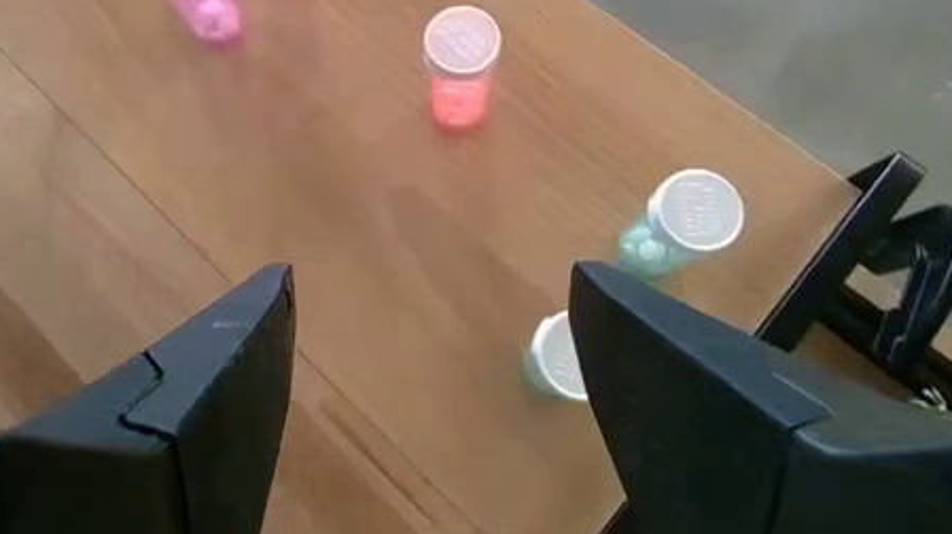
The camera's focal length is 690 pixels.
If objects were handed over in order from the top of the image to the bottom, which of the pink medicine bottle at column 461, row 37 or the white cap at column 696, row 212 would be handed over first? Return JSON.
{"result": "the pink medicine bottle"}
Counting sideways only, which of the pink medicine bottle at column 461, row 37 or the white cap at column 696, row 212 sits farther from the right side of the frame? Return JSON.
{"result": "the pink medicine bottle"}
If a bug swapped left and right in a detector, which object would it wrongly call the left one, the pink medicine bottle at column 461, row 37 or the white cap at column 696, row 212? Return JSON.
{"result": "the white cap"}
